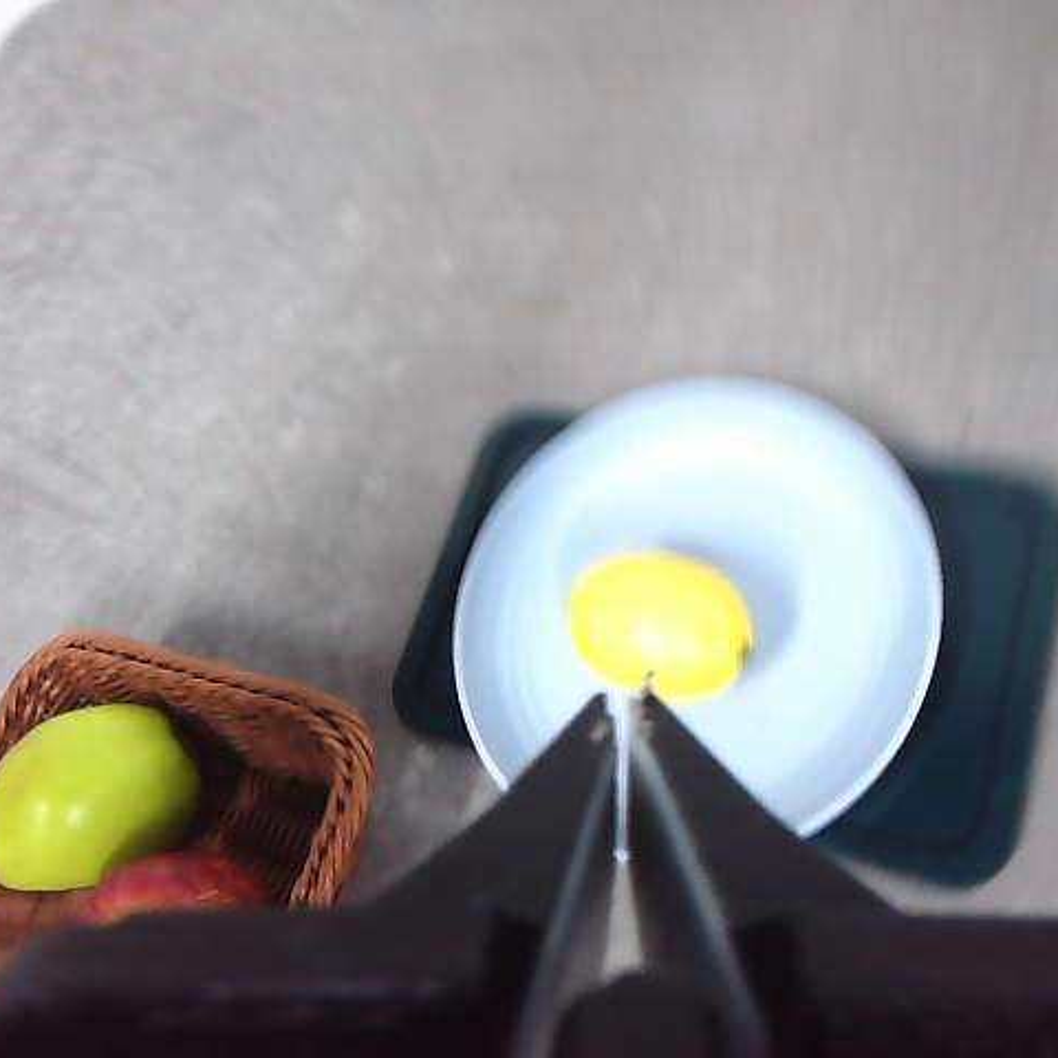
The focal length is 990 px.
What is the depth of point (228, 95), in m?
0.660
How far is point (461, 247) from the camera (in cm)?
54.5
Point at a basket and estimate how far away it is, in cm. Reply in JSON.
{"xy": [281, 748], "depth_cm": 42.6}
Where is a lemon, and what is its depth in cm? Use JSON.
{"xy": [662, 618], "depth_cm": 36.1}
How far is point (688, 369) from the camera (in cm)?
47.0
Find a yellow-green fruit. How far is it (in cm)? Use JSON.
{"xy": [93, 792], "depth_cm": 39.3}
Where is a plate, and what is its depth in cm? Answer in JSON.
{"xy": [746, 474], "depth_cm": 42.1}
